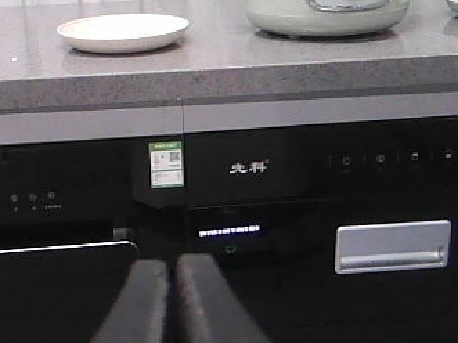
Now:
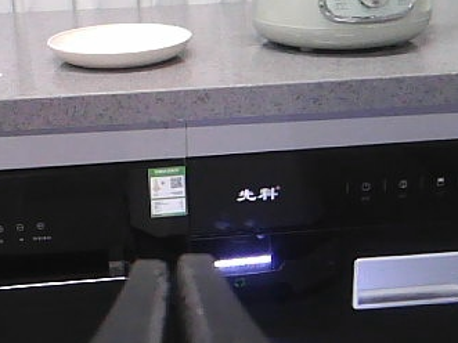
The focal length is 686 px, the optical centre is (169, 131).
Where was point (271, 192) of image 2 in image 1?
[261, 166]
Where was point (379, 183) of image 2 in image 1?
[359, 157]
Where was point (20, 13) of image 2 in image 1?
[29, 5]
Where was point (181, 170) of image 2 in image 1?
[179, 145]
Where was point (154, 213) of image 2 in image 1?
[154, 184]
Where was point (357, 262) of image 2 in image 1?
[339, 230]
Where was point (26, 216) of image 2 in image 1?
[38, 186]
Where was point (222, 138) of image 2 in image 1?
[215, 116]
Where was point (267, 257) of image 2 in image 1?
[257, 226]
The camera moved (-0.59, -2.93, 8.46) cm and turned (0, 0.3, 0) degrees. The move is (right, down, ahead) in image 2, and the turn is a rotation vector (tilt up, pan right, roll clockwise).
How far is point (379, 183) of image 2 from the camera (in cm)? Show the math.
Match in image 1: (359, 157)
Lens distortion: small
Corrected for the turn = (359, 157) rotated by (0, -0.3, 0) degrees = (355, 157)
Disparity in y = 157 - 183 = -26 px
Pixels from centre = 157 - 131 = 26 px
Depth = (focal length · move down - pixels from centre · move ahead) / disparity = (686 · (-2.93) - 26 · 8.46) / (-26) = (-2009.98 - 219.96) / (-26) = -2229.94 / (-26) = 85.8 cm
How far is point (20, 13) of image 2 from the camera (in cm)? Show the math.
Match in image 1: (29, 5)
Lens distortion: small
Corrected for the turn = (29, 5) rotated by (0, -0.3, 0) degrees = (25, 5)
Disparity in y = 5 - 13 = -8 px, too small to triangulate
Estimated depth ≈ 135.1 cm
